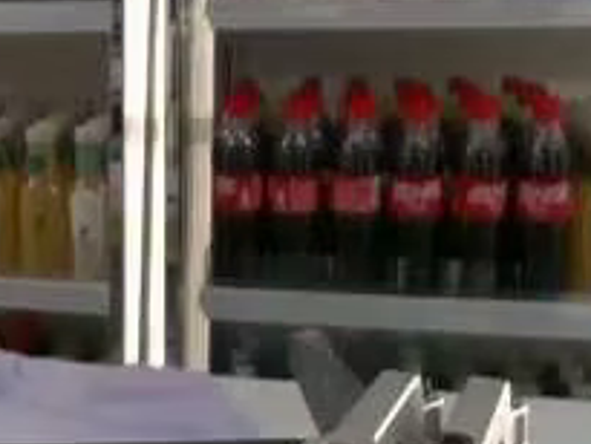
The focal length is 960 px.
depth to the point at (255, 307) (cm): 119
proximity winner the point at (30, 390) vs the point at (523, 183): point at (30, 390)
more distant of the point at (90, 307) / the point at (543, 38): point at (543, 38)
